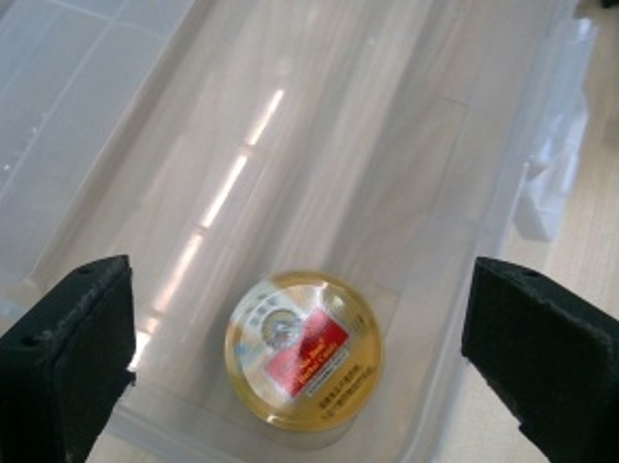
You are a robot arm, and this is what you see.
- In this image, is the round gold candy tin narrower than 10 cm? Reply YES or NO.
- YES
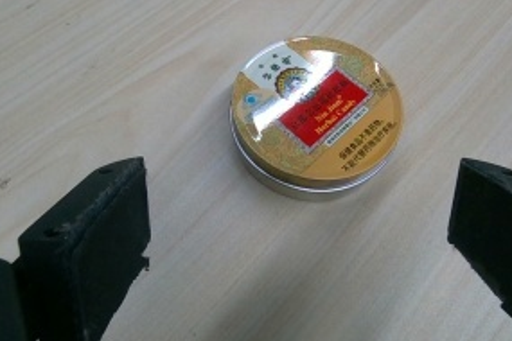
- In this image, is the small round jar narrower than 4.6 cm? Reply YES or NO.
- NO
